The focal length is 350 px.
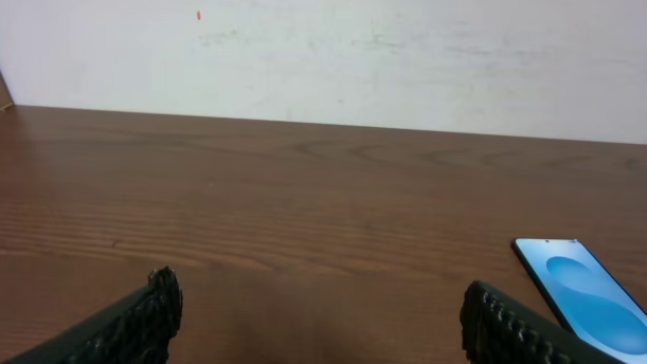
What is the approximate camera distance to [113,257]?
32.4 centimetres

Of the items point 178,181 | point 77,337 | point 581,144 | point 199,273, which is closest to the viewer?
point 77,337

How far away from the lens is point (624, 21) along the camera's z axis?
52.0cm

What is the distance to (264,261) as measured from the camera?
332mm

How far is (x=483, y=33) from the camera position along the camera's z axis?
1.742ft

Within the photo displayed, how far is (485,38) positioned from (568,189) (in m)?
0.258

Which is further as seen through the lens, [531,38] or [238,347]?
[531,38]

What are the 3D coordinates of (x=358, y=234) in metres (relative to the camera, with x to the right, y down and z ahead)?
(0.038, 0.057, 0.374)

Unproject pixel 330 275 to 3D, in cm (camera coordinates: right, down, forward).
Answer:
(0.7, 8.8, 32.2)

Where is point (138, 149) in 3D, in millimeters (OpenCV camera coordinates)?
(-274, -48, 505)

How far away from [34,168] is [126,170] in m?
0.119

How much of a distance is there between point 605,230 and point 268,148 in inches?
17.64

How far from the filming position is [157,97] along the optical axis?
0.604m

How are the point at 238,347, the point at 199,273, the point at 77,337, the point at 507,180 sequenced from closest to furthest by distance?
1. the point at 77,337
2. the point at 238,347
3. the point at 199,273
4. the point at 507,180

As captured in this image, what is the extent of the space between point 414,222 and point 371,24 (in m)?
0.318

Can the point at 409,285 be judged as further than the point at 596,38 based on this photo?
No

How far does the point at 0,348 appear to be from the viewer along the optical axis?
0.246m

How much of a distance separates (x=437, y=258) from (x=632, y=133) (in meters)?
0.545

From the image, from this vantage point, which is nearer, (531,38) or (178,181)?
(178,181)

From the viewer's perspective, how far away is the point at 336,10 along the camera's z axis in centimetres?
51.6

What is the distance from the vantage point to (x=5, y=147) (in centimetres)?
48.7

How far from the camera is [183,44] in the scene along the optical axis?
55.3 cm

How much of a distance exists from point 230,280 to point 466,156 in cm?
41.0
